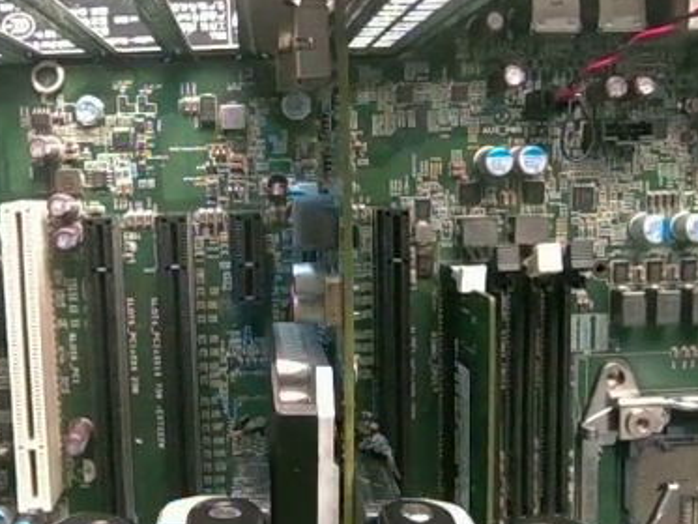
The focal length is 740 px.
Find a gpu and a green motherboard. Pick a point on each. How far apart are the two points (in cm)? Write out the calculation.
Gpu: pixel (304, 496), depth ~ 13.5 cm
Green motherboard: pixel (141, 143), depth ~ 20.9 cm
Offset across the image ~ 8.5 cm
Depth offset = 20.9 - 13.5 = 7.4 cm
Total distance = sqrt(offset across the image**2 + depth offset**2) = sqrt(8.5**2 + 7.4**2) = 11.3 cm
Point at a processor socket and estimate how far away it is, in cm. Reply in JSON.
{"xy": [693, 489], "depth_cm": 22.0}
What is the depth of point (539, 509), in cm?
21.8
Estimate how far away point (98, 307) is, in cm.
21.0
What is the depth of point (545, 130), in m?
0.212
